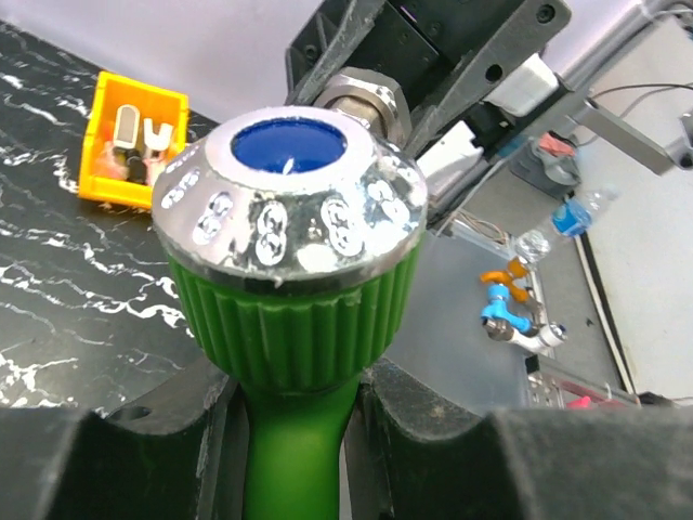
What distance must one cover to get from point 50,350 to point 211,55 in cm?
50.7

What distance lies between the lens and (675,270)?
233.7 cm

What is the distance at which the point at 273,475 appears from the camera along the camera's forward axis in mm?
92

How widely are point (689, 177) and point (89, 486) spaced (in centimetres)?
302.6

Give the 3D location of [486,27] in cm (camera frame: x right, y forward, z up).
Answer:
(6.7, 22.9, 11.1)

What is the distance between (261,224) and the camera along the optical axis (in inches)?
2.51

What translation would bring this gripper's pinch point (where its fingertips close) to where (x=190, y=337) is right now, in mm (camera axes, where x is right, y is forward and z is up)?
(-175, 406, -75)

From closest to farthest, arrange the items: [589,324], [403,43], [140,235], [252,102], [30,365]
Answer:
[403,43]
[30,365]
[140,235]
[252,102]
[589,324]

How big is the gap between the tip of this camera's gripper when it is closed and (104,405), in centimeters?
42.0

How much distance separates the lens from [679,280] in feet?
7.555

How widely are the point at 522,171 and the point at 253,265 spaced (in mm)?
3150

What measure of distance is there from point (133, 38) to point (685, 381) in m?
2.409

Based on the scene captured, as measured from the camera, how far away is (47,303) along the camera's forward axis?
19.29 inches

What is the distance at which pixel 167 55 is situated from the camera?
0.735 meters

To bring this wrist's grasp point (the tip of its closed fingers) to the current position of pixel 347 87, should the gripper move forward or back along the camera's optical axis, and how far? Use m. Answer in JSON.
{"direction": "forward", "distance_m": 0.031}

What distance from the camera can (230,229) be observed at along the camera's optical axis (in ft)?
0.209

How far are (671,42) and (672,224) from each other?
1239 mm

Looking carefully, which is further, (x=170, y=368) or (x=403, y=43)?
(x=170, y=368)

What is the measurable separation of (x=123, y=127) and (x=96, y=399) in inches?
14.73

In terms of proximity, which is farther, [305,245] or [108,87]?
[108,87]

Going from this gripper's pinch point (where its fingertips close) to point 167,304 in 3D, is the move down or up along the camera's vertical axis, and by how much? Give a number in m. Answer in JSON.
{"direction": "down", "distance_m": 0.037}

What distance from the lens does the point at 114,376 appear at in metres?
0.488

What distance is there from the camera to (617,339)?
2457mm

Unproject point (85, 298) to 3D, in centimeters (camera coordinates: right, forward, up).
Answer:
(-30.2, 51.5, -4.4)

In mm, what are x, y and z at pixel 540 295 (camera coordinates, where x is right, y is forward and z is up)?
(396, 993, -72)

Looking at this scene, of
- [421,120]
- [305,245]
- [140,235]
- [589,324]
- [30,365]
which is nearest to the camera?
[305,245]

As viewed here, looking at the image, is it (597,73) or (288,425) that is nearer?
(288,425)
